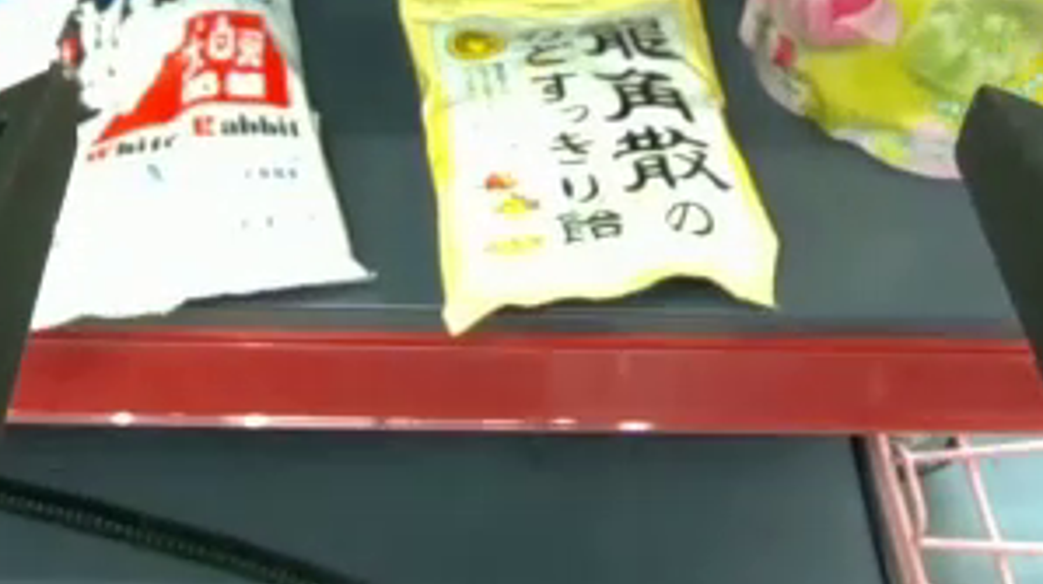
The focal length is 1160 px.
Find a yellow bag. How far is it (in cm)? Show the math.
Location: (593, 180)
Opposite edges: (431, 170), (725, 128)
Apparent size = √((725 − 431)² + (170 − 128)²) = 297 px
True size ≈ 10.4 cm
Distance from the camera = focal length × true size ÷ apparent size = 1160 × 10.4 ÷ 297 = 40.6 cm
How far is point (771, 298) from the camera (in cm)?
37.7
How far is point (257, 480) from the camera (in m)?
0.662
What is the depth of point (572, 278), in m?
0.363
